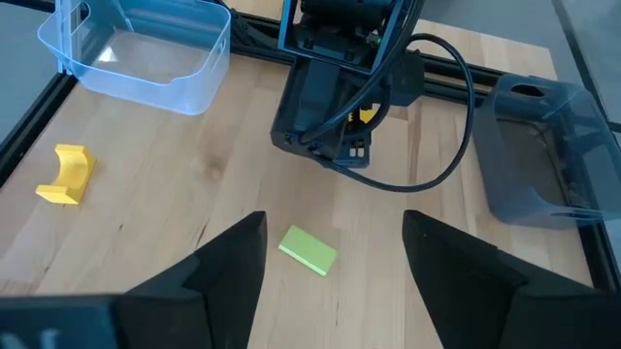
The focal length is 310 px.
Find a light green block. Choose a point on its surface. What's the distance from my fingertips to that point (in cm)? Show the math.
Where the fingertips would meet: pixel (342, 227), depth ≈ 10.9 cm
Light green block: pixel (309, 251), depth ≈ 35.1 cm
Forward = object depth − fingertip depth = 35.1 − 10.9 = 24.2 cm
Right of the fingertips ≈ -1.3 cm
Down from the fingertips ≈ 6.8 cm
Distance = √(forward² + right² + down²) = √(24.2² + (-1.3)² + 6.8²) = 25.2 cm
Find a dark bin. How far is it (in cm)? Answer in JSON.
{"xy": [543, 145], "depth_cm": 48.3}
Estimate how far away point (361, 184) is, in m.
0.414
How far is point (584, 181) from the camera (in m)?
0.430
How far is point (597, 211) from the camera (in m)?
0.350
